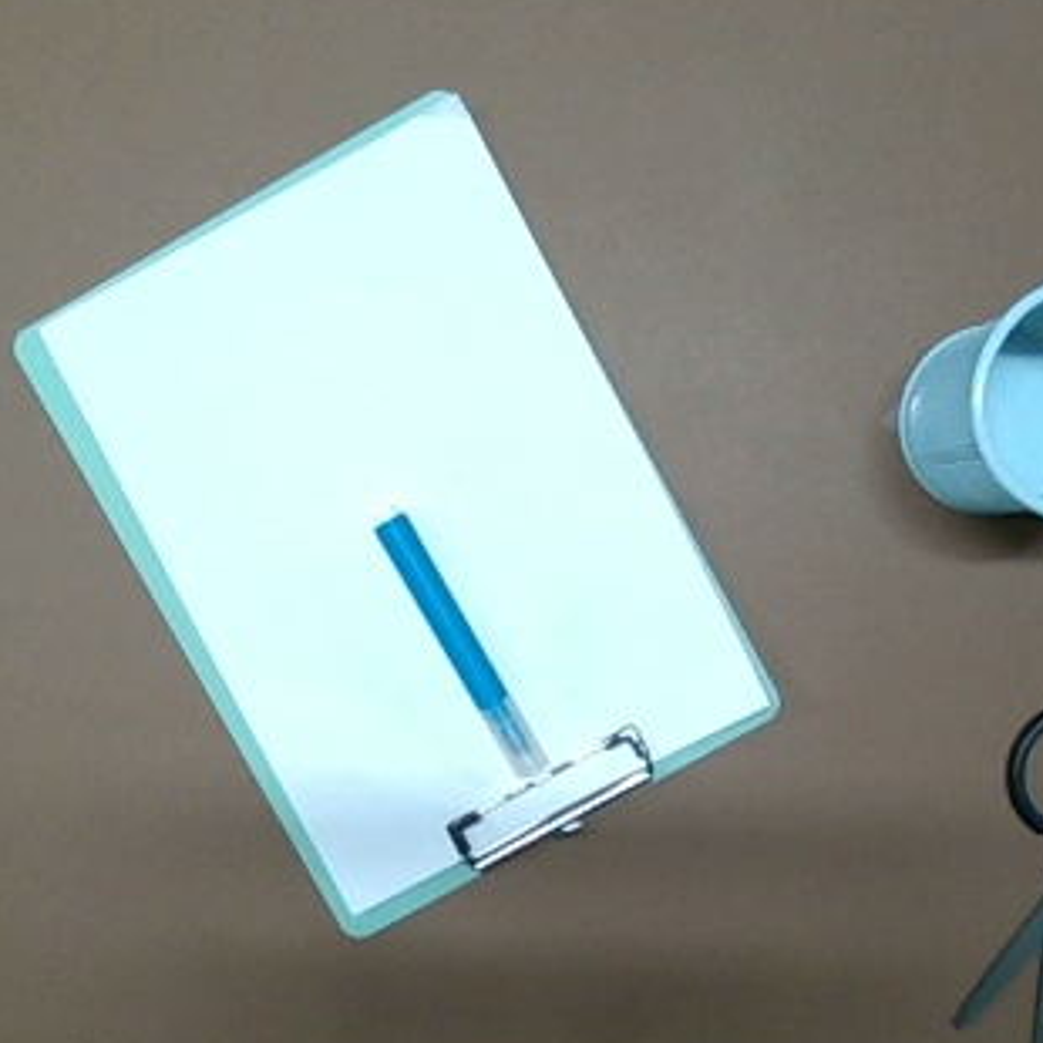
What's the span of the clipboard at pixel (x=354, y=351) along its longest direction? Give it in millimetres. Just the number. 310
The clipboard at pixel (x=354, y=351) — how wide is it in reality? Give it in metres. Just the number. 0.219
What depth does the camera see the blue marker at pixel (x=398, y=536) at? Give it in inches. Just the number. 22.2
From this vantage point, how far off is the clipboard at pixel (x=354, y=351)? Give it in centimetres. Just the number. 57.0
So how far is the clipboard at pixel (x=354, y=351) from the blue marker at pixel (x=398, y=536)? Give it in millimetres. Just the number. 85
